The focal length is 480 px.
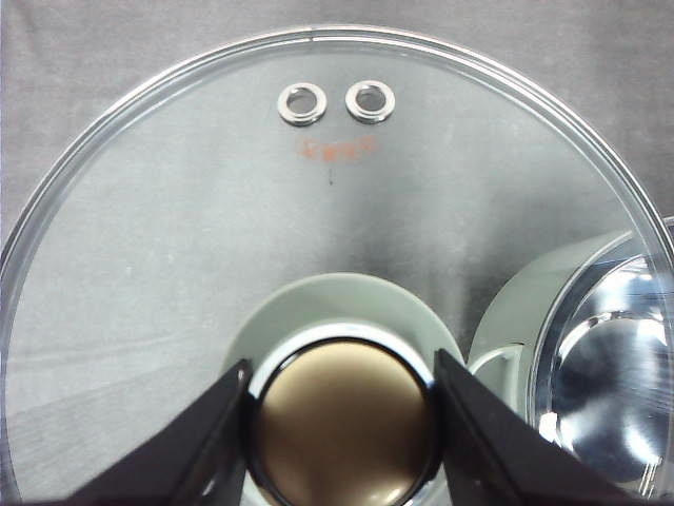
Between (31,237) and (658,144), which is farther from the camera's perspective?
(658,144)

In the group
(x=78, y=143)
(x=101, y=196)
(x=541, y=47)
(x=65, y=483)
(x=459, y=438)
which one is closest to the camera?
(x=459, y=438)

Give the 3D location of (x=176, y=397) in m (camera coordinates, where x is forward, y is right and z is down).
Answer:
(0.400, -0.145, 0.121)

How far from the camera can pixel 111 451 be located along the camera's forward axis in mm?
391

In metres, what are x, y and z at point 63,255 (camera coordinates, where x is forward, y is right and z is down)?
(0.415, -0.247, 0.003)

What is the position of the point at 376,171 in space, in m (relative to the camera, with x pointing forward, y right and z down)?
(0.438, 0.024, -0.074)

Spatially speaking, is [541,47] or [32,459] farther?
[541,47]

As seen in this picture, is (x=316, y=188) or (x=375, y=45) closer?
(x=375, y=45)

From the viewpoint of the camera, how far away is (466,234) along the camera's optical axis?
1.405 ft

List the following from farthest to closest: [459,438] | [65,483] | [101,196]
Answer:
[101,196], [65,483], [459,438]

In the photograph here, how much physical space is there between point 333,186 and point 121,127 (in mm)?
272

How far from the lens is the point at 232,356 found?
0.387 ft

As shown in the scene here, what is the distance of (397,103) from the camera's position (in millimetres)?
451

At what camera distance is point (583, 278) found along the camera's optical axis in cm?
29.0

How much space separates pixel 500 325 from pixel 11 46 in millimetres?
505

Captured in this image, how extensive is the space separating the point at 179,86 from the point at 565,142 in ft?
0.476

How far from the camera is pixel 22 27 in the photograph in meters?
0.454

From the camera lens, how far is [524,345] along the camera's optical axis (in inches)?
11.25

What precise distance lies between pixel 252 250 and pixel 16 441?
24.2 centimetres

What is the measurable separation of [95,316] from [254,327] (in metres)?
0.347

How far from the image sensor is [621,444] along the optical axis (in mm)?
290

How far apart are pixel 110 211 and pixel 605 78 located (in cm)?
47.6

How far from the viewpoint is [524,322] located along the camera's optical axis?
30.6 cm
